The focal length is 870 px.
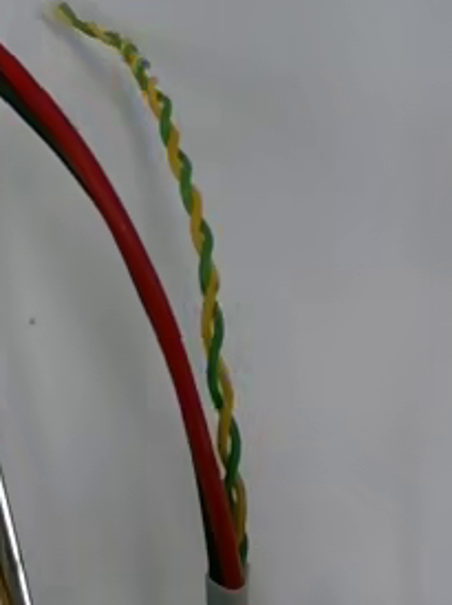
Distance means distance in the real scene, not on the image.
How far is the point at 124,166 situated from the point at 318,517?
0.230 ft

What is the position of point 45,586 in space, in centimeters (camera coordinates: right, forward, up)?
(-3.4, 16.6, -5.3)

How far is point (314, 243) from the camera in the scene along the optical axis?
14.4 cm

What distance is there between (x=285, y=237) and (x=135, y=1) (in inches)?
1.77

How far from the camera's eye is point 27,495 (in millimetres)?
162

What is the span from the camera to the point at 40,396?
156 millimetres

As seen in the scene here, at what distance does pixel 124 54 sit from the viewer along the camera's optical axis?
139mm

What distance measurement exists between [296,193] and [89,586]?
83mm

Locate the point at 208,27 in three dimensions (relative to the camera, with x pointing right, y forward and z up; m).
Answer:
(-0.003, 0.137, 0.044)

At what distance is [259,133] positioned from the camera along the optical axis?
0.460 ft

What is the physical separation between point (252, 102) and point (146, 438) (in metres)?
0.06

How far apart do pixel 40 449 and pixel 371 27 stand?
0.09m

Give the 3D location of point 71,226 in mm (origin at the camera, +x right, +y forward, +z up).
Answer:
(-26, 148, 13)

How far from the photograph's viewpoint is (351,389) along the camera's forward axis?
14.9 cm

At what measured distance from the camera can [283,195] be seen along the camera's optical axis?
0.467 feet

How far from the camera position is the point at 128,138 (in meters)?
0.14

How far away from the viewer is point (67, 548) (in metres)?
0.16
